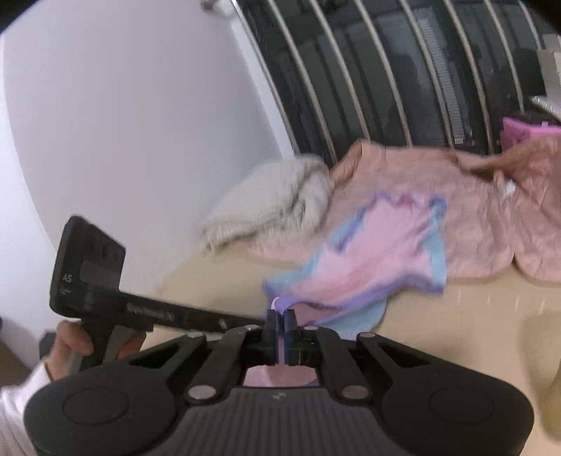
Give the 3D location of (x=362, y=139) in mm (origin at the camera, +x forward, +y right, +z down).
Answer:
(764, 268, -373)

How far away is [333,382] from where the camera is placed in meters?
0.060

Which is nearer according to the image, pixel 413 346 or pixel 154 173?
pixel 413 346

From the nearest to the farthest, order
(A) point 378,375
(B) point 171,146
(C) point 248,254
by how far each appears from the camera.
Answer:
(A) point 378,375 < (C) point 248,254 < (B) point 171,146

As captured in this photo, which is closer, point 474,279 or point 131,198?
point 474,279

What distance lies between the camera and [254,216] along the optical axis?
0.566 m

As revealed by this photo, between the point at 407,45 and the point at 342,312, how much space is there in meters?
0.781

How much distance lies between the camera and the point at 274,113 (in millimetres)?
942

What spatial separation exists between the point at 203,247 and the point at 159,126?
14.43 inches

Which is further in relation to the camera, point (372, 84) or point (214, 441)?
point (372, 84)

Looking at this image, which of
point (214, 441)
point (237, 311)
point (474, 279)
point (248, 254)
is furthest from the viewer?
point (248, 254)

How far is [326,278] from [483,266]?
0.220 m

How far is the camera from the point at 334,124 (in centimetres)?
79.7

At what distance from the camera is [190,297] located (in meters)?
0.489

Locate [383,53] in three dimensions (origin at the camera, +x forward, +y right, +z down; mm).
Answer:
(546, 299, -582)

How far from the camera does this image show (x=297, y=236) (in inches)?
19.92

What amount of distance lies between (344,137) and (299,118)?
0.649 ft

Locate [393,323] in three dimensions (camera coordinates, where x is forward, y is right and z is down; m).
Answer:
(0.265, 0.125, 0.076)

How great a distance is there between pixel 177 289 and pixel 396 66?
0.859m

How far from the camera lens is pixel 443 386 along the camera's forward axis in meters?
0.052

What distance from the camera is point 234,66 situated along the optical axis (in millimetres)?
805

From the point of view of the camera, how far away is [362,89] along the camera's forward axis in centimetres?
68.1

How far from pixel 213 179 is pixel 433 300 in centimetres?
69.5
